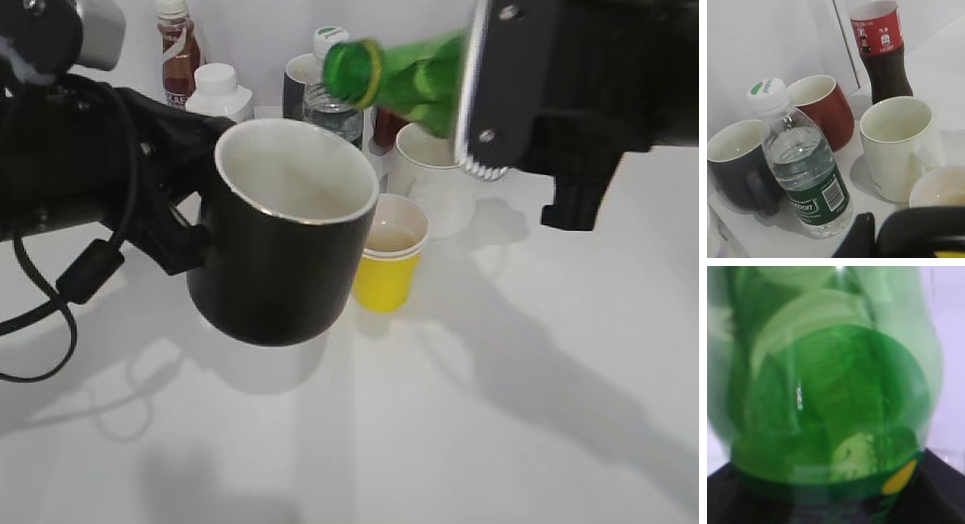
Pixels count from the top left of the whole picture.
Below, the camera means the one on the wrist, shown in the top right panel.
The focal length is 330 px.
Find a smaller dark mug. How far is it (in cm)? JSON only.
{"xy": [738, 158], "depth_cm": 35.4}
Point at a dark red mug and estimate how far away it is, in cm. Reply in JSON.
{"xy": [825, 108], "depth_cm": 42.9}
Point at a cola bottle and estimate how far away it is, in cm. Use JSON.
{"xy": [878, 46], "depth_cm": 40.7}
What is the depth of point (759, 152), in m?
0.363
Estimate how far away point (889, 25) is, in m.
0.396
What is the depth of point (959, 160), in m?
0.397
